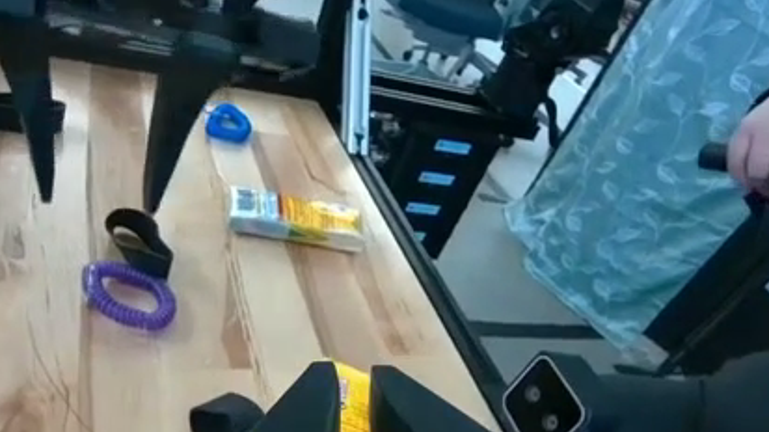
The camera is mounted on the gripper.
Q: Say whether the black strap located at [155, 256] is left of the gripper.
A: yes
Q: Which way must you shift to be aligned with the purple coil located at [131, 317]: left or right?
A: Confirmed: left.
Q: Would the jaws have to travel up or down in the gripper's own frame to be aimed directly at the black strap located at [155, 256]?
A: In the gripper frame, pointing straight at the black strap located at [155, 256] requires the gripper to move down.
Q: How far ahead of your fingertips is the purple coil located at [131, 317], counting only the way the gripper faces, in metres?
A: 0.203 m from the fingertips.
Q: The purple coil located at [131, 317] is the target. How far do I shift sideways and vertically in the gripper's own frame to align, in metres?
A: Go 0.100 m to the left and 0.066 m down.
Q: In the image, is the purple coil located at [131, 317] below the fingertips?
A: No.
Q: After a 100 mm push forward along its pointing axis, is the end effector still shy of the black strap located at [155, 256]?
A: yes
